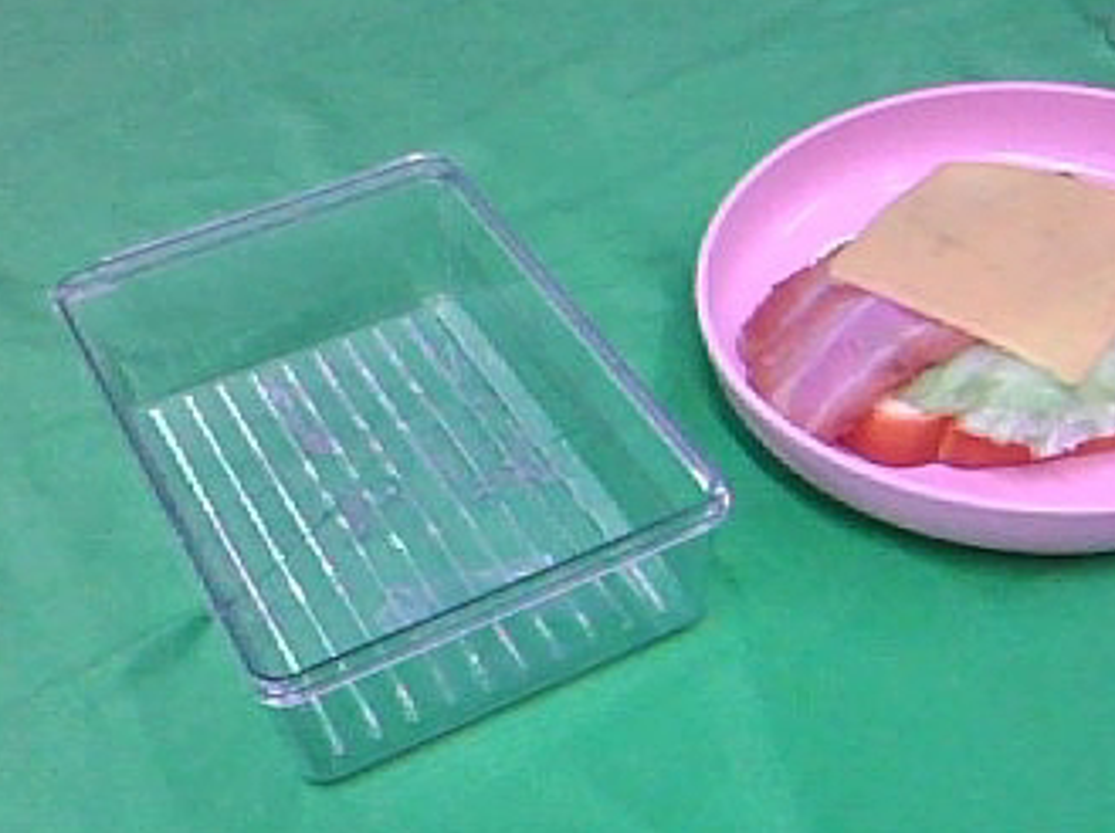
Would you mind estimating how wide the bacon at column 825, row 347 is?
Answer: 0.048 m.
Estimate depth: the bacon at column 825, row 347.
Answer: 0.504 m.
